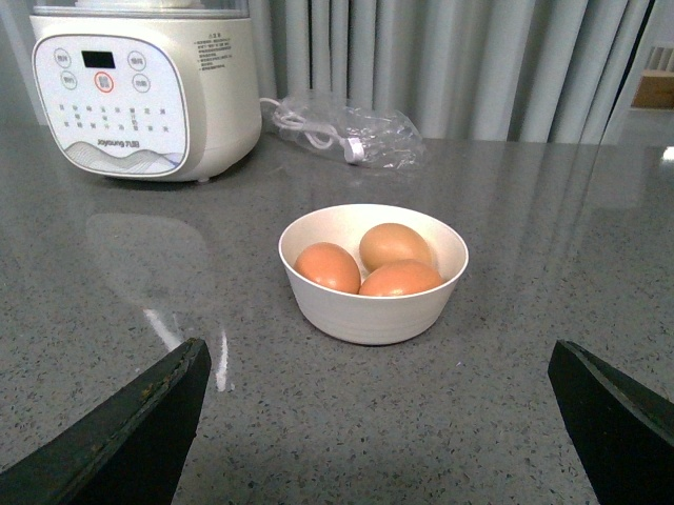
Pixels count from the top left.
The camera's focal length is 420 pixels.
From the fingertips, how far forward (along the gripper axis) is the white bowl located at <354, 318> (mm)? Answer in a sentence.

Moving straight along its axis, the tool tip reaches the level of the white bowl after 106 millimetres.

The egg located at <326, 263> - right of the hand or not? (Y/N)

N

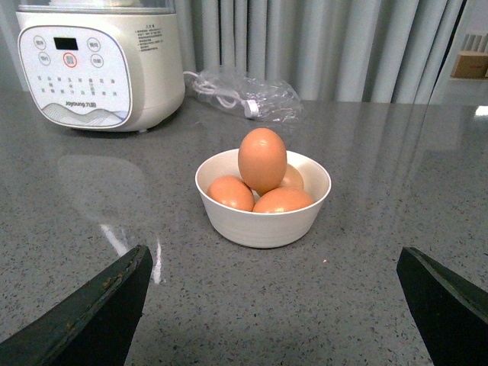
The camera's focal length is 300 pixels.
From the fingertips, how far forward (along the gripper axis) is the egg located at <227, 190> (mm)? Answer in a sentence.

Moving straight along its axis, the tool tip reaches the level of the egg located at <227, 190> after 148 millimetres.

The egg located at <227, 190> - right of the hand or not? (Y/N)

N

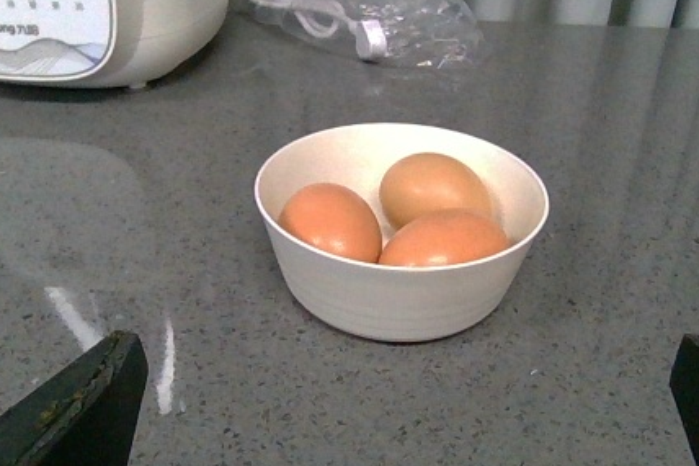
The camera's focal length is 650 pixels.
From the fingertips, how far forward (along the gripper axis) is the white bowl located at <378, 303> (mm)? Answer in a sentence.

Moving straight along its axis, the tool tip reaches the level of the white bowl after 106 millimetres.

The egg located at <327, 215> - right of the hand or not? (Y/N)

N

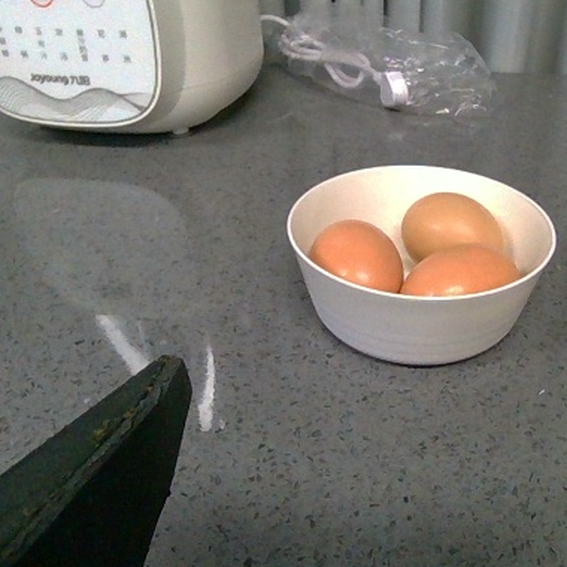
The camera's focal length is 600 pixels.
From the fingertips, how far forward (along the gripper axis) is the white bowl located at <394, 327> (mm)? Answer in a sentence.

Moving straight along its axis, the tool tip reaches the level of the white bowl after 106 millimetres.

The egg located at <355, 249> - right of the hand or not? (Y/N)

N

